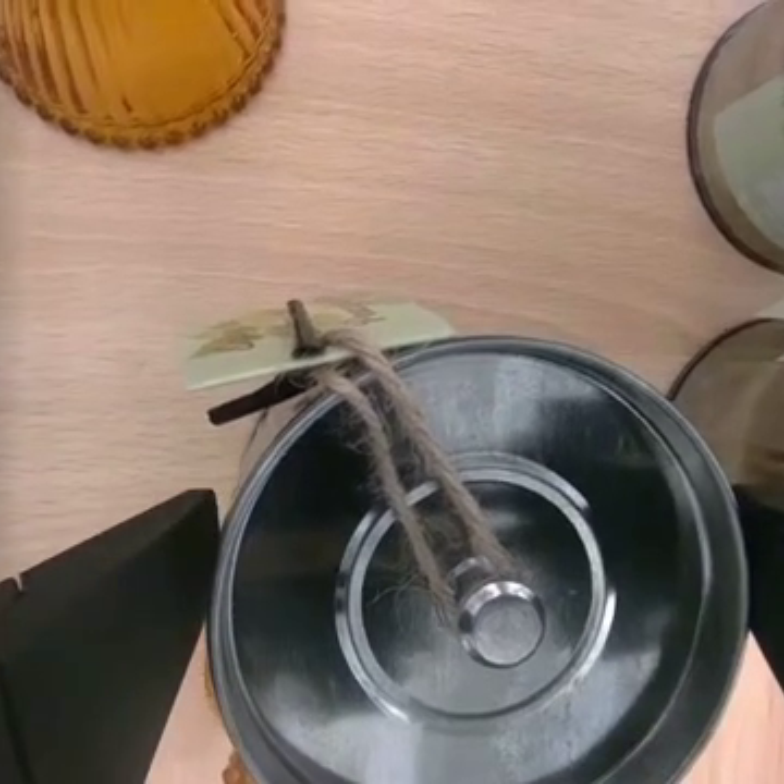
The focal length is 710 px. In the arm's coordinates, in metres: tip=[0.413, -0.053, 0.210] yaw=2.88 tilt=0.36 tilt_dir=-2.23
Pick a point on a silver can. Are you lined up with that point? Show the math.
Silver can: pixel (556, 687)
Spot straight below the gripper: (476, 516)
Offset right in the image ≈ 0.011 m
Offset up in the image ≈ -0.024 m
Image right, in the arm's axes = (cos(yaw), sin(yaw)) = (cos(2.88), sin(2.88)) = (-0.966, 0.259)
Image up, in the arm's axes = (-sin(yaw), cos(yaw)) = (-0.259, -0.966)
Move = offset right * image right + offset up * image up = 0.011 * (-0.966, 0.259) + (-0.024) * (-0.259, -0.966) = (-0.004, 0.026) m
New position = tip + move = (0.413, -0.053) + (-0.004, 0.026) = (0.409, -0.027) m
Length of the move = sqrt((-0.004)^2 + 0.026^2) = 0.026 m
Lined up (within 0.02 m)? 0.026 >= 0.02, so no
